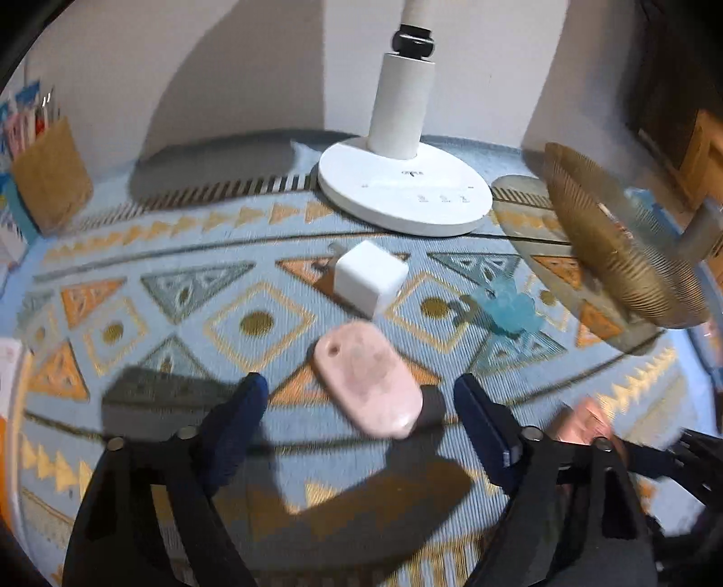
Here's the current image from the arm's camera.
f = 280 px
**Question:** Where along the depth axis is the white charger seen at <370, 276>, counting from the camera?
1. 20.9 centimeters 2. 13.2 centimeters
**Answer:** 2

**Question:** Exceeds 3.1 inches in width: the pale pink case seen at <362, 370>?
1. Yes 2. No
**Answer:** 2

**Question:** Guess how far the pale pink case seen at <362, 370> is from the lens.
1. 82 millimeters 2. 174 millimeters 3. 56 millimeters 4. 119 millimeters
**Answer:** 4

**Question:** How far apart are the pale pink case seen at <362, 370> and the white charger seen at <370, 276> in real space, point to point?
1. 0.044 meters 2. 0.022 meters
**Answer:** 1

